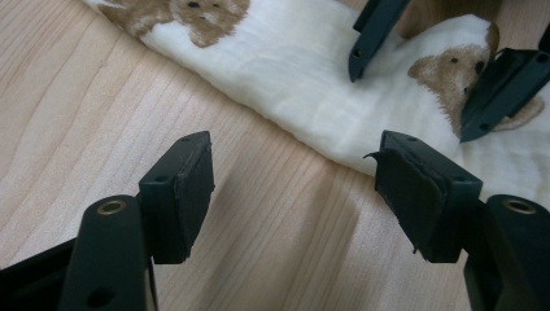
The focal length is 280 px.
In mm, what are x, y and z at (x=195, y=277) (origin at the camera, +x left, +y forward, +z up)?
(29, 103, -45)

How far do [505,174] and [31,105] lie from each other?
19.0 cm

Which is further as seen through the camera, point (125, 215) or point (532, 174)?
point (532, 174)

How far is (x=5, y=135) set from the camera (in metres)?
0.115

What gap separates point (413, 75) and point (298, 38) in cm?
5.0

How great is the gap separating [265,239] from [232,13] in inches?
3.97

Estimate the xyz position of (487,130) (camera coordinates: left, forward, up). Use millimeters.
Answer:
(-79, 104, 10)

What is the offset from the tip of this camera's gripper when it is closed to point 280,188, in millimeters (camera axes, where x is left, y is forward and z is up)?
(8, 5, -12)

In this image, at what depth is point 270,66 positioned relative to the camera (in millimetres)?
120

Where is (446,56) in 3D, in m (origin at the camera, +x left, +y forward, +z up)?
(-0.065, 0.107, 0.038)

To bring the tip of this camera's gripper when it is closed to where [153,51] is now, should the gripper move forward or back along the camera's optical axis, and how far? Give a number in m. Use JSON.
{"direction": "forward", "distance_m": 0.022}

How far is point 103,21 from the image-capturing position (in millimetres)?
137

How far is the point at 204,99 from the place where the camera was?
12.7 centimetres

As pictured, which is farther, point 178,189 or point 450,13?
point 450,13

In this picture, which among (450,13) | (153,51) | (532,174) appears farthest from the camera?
(450,13)

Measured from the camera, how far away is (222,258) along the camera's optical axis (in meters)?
0.106

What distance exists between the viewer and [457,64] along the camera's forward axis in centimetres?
10.5

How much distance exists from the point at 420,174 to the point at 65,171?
128mm

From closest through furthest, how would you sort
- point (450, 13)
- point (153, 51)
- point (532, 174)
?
point (532, 174) < point (153, 51) < point (450, 13)

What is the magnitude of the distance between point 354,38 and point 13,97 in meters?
0.153

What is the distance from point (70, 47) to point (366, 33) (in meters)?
0.133

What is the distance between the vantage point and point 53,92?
0.122 meters

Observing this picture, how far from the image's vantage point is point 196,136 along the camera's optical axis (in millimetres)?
95

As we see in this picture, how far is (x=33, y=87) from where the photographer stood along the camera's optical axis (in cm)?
12.2

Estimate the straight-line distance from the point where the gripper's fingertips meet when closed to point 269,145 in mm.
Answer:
17

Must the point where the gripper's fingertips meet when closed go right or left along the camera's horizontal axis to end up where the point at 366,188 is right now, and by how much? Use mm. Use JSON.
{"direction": "right", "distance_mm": 29}

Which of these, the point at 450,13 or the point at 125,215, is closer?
the point at 125,215
